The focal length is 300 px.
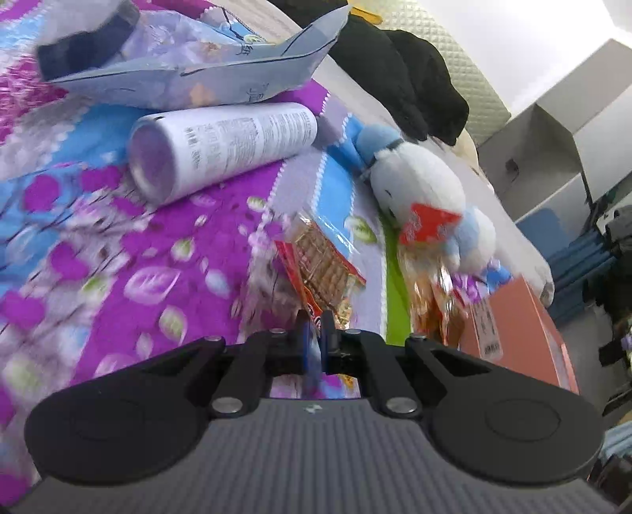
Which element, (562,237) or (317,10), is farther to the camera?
(562,237)

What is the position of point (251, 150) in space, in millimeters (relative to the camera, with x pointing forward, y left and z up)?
(206, 47, 72)

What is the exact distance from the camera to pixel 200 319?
0.145 metres

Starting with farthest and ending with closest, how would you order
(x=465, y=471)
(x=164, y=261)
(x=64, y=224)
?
(x=164, y=261) > (x=64, y=224) > (x=465, y=471)

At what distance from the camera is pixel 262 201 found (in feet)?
0.792

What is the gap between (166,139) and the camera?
0.470ft

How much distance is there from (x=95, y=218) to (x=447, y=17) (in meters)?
1.980

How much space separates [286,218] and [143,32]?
0.665ft

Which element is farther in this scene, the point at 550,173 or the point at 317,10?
the point at 550,173

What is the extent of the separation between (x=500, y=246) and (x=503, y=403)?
0.692 m

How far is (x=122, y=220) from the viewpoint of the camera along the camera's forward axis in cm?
14.6

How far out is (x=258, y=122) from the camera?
0.212 m

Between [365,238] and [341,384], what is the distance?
167 millimetres

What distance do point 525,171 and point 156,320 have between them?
243.0 cm

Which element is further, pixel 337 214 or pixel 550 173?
pixel 550 173

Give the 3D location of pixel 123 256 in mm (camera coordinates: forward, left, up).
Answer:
(136, 104, -4)

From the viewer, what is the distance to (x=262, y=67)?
0.567 ft

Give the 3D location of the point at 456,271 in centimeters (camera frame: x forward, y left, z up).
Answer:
(37.3, -19.2, -3.1)

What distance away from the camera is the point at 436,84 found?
26.72 inches

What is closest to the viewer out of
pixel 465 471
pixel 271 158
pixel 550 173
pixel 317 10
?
pixel 465 471

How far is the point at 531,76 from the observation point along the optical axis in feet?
4.551

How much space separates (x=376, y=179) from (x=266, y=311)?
0.239 meters

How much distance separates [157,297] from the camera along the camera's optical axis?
0.443 ft
